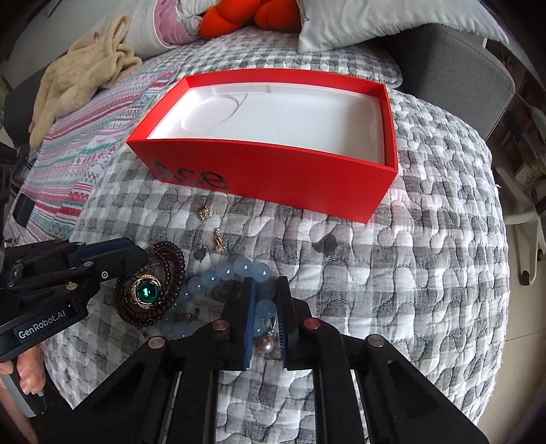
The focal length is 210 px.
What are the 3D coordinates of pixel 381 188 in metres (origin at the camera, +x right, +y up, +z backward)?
(0.059, 0.022, -0.094)

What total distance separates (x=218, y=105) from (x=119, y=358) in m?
0.230

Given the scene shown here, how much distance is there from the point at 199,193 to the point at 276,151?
92mm

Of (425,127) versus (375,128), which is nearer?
(375,128)

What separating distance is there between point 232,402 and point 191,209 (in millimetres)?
144

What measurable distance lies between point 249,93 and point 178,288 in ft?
0.531

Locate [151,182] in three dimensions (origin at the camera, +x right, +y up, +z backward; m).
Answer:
(-0.113, 0.047, -0.179)

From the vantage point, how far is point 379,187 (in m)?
0.094

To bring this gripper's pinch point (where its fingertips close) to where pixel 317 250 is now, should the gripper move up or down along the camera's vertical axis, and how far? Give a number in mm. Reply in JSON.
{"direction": "up", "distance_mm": 24}

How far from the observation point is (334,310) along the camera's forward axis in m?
0.115

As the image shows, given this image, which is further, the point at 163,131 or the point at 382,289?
the point at 163,131

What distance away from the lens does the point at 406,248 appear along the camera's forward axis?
0.122 m

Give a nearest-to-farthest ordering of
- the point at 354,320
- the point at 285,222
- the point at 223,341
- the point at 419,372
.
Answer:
the point at 419,372 < the point at 223,341 < the point at 354,320 < the point at 285,222

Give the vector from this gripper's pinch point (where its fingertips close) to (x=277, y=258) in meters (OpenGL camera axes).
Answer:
(0.006, 0.019, -0.004)

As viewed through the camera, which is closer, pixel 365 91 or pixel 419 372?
pixel 419 372

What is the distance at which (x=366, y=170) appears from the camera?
88 millimetres

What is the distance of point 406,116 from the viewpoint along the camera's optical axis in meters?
0.172

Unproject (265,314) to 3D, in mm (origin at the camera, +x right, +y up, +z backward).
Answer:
(-1, -50, -118)

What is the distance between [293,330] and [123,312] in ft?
0.397

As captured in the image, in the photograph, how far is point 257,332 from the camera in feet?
0.375

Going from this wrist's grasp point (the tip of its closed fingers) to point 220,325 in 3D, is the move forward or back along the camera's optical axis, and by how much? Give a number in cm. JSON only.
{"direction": "back", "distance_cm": 5.2}

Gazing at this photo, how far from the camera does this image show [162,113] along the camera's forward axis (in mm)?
148

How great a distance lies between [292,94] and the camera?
14.0cm

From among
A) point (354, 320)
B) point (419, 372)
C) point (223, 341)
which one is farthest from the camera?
point (354, 320)

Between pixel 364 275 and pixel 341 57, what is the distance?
0.373m

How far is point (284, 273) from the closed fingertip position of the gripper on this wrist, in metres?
0.014

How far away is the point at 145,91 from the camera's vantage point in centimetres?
34.6
